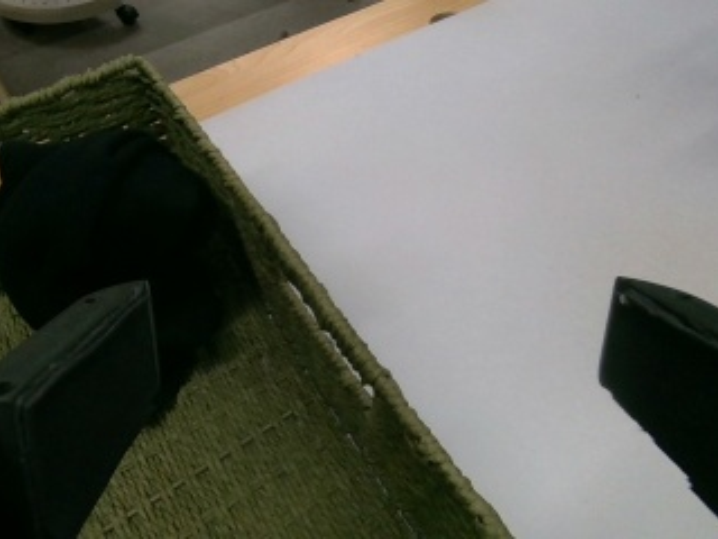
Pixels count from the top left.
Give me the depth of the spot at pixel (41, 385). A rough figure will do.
6 centimetres

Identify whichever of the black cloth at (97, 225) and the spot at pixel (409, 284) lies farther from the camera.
the spot at pixel (409, 284)

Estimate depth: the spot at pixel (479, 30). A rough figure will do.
52 centimetres

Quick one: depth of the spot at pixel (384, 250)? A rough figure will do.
35 centimetres

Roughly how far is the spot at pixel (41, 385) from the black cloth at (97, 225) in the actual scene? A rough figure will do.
18 centimetres

